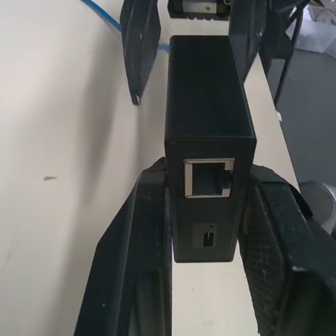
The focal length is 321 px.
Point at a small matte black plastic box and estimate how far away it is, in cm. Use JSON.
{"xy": [208, 105], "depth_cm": 7.9}
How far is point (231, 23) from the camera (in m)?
0.156
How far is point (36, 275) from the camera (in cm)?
14.5
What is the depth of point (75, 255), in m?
0.156
